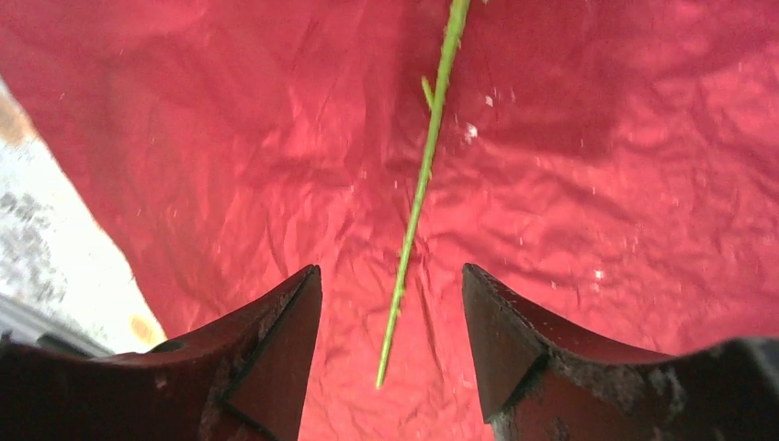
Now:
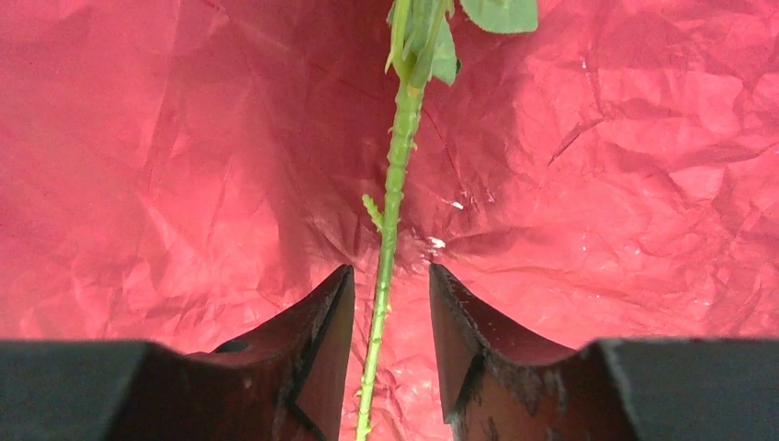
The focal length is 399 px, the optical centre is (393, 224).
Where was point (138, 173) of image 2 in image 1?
[286, 63]
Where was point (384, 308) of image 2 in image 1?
[427, 179]
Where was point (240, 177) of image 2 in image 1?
[347, 70]
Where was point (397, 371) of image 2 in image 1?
[431, 243]
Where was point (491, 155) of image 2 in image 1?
[516, 62]
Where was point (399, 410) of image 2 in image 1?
[428, 280]
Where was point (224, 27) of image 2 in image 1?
out of view
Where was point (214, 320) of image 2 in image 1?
[310, 180]
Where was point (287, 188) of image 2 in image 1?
[375, 80]
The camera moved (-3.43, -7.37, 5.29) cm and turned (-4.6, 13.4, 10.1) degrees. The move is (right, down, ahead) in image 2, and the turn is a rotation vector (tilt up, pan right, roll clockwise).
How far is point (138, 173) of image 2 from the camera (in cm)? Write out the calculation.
Same point in image 1: (286, 63)
Lens distortion: small
With the camera's turn undone = (286, 63) rotated by (4.6, -13.4, -10.1) degrees = (136, 38)
Shift in y = 38 - 173 = -135 px
Pixels from centre = 38 - 224 = -186 px
Depth = (focal length * move down - pixels from centre * move ahead) / shift = (399 * (-7.37) - (-186) * 5.29) / (-135) = (-2940.63 - (-983.94)) / (-135) = -1956.69 / (-135) = 14.5 cm
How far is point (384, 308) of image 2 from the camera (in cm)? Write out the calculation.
Same point in image 1: (427, 179)
Lens distortion: small
With the camera's turn undone = (427, 179) rotated by (4.6, -13.4, -10.1) degrees = (322, 149)
Shift in y = 149 - 308 = -159 px
Pixels from centre = 149 - 224 = -75 px
Depth = (focal length * move down - pixels from centre * move ahead) / shift = (399 * (-7.37) - (-75) * 5.29) / (-159) = (-2940.63 - (-396.75)) / (-159) = -2543.88 / (-159) = 16.0 cm
